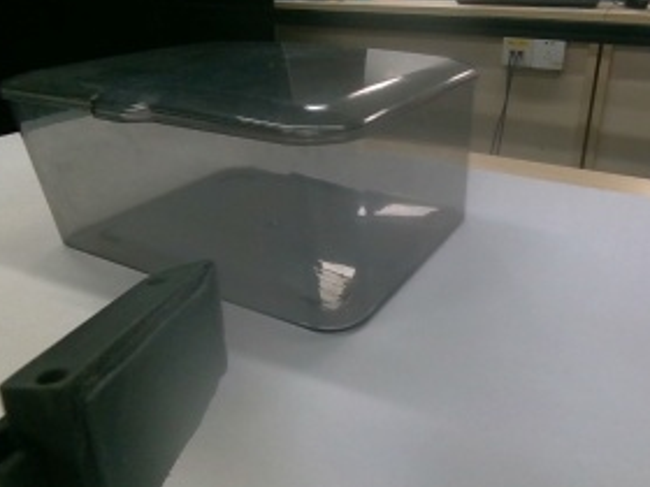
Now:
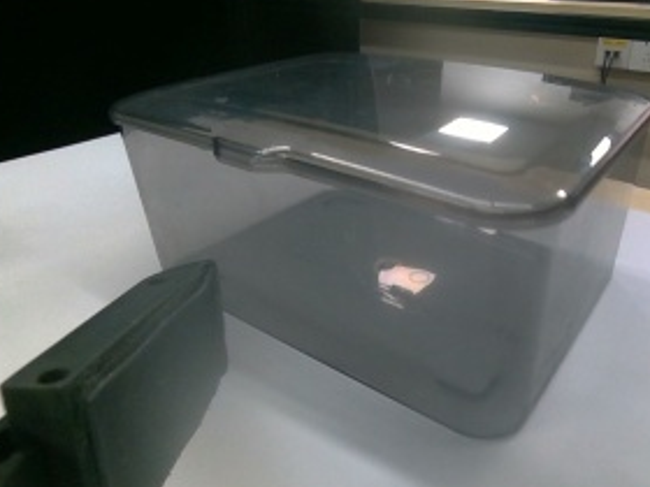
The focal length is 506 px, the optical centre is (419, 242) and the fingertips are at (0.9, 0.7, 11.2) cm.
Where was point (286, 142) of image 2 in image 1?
[151, 99]
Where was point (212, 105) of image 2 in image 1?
[93, 79]
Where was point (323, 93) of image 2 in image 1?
[192, 66]
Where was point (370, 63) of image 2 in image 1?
[246, 48]
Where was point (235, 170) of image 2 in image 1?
[109, 124]
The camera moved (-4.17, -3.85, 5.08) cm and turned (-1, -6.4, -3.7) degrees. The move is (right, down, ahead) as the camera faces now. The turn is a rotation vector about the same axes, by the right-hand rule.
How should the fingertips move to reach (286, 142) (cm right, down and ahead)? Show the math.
Match in image 1: (151, 99)
Lens distortion: small
Without the rotation = (151, 99) rotated by (1, 6.4, 3.7) degrees = (228, 82)
Parallax in y = 82 − 142 = -60 px
Pixels from centre = 82 − 242 = -160 px
Depth = (focal length × move down − pixels from centre × move ahead) ÷ parallax = (506 × (-3.85) − (-160) × 5.08) ÷ (-60) = (-1948.1 − (-812.8)) ÷ (-60) = -1135.3 ÷ (-60) = 18.9 cm
Right of the camera = (x − centre x) × depth ÷ focal length = (286 − 419) × 18.9 ÷ 506 = -5.0 cm
Down from the camera = (y − centre y) × depth ÷ focal length = (142 − 242) × 18.9 ÷ 506 = -3.7 cm
Offset = (right, down, depth) − fingertips = (-5.0, -3.7, 18.9) − (0.9, 0.7, 11.2) = (-5.9, -4.4, 7.7) cm
Would the fingertips close on that exact spot? no
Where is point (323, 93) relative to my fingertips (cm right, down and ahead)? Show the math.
Match in image 1: (192, 66)
Lens distortion: small
Without the rotation = (192, 66) rotated by (1, 6.4, 3.7) degrees = (267, 51)
Parallax in x = 267 − 323 = -56 px
Pixels from centre = 267 − 419 = -152 px
Depth = (focal length × move right − pixels from centre × move ahead) ÷ parallax = (506 × (-4.17) − (-152) × 5.08) ÷ (-56) = (-2110.02 − (-772.16)) ÷ (-56) = -1337.86 ÷ (-56) = 23.9 cm
Right of the camera = (x − centre x) × depth ÷ focal length = (323 − 419) × 23.9 ÷ 506 = -4.5 cm
Down from the camera = (y − centre y) × depth ÷ focal length = (93 − 242) × 23.9 ÷ 506 = -7.0 cm
Offset = (right, down, depth) − fingertips = (-4.5, -7.0, 23.9) − (0.9, 0.7, 11.2) = (-5.4, -7.7, 12.7) cm
Would the fingertips close on that exact spot? no
